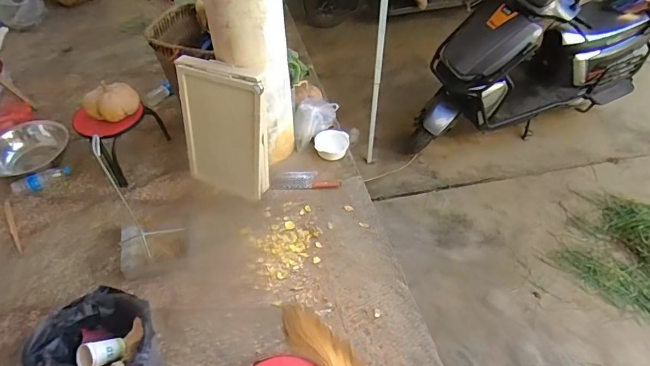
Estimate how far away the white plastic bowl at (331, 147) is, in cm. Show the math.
Edge pixels: (313, 145), (349, 145)
Physical span ≈ 16.7 cm
Span in the image = 349 − 313 = 36 px
Focal length ≈ 420 px
Distance = focal length × physical span / span in the image = 420 × 16.7 / 36 = 194.8 cm
